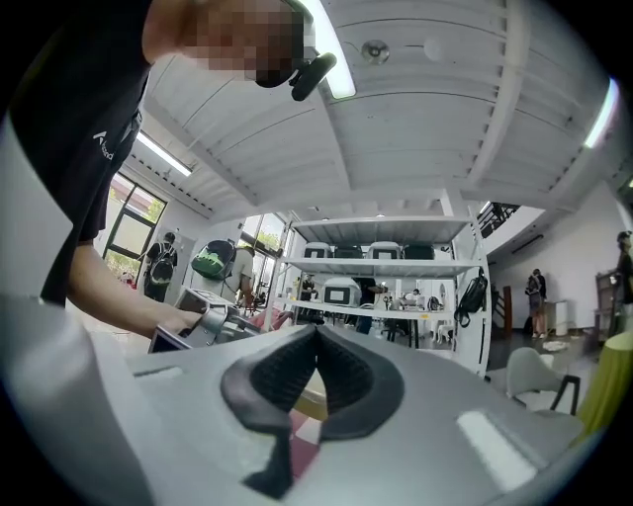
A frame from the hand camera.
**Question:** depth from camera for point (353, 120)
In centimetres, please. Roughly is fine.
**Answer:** 146 centimetres

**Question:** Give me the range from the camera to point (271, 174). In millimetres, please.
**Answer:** 2559 millimetres

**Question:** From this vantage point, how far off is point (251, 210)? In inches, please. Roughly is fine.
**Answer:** 132 inches

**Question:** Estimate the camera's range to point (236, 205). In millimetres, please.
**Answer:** 3646 millimetres

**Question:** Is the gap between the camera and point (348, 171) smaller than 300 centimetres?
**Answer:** Yes

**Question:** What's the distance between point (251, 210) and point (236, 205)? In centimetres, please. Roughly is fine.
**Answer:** 72 centimetres

